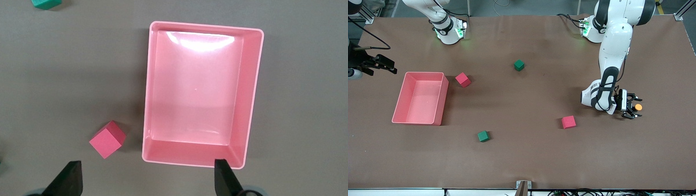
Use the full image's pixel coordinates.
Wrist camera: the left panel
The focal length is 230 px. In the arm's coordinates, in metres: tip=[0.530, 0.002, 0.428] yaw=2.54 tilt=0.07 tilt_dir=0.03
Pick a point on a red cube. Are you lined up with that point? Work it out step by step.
Red cube: at (107, 139)
Going straight down, the gripper lands at: (167, 78)
Gap right in the picture ≈ -0.149 m
Gap up in the picture ≈ -0.143 m
Picture right, in the arm's axes = (cos(yaw), sin(yaw)) = (cos(2.54), sin(2.54)) = (-0.824, 0.566)
Picture up, in the arm's axes = (-sin(yaw), cos(yaw)) = (-0.566, -0.824)
Move = gap right * picture right + gap up * picture up = -0.149 * (-0.824, 0.566) + (-0.143) * (-0.566, -0.824) = (0.204, 0.033) m
New position = tip + move = (0.530, 0.002) + (0.204, 0.033) = (0.734, 0.035) m
Length of the move = sqrt(0.204^2 + 0.033^2) = 0.207 m
Lined up (within 0.02 m)? 0.207 >= 0.02, so no
